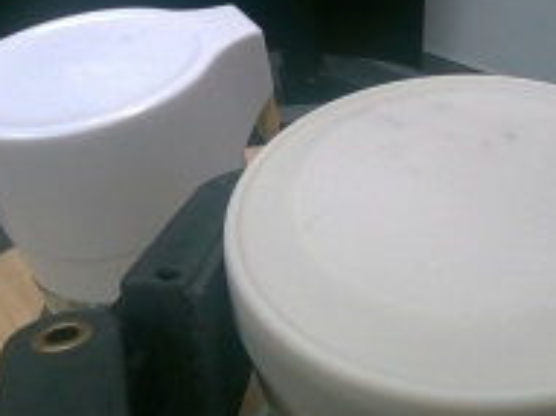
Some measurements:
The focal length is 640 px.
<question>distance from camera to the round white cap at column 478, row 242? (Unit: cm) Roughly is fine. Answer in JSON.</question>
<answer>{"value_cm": 7}</answer>
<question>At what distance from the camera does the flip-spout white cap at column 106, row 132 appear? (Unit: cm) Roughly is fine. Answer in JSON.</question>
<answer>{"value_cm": 13}</answer>
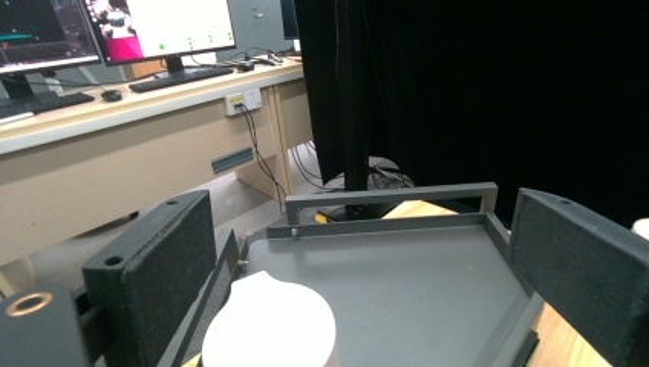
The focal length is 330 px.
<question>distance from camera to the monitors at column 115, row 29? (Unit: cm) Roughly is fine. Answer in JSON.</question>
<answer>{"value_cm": 132}</answer>
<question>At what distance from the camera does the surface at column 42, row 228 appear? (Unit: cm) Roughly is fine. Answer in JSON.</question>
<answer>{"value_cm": 112}</answer>
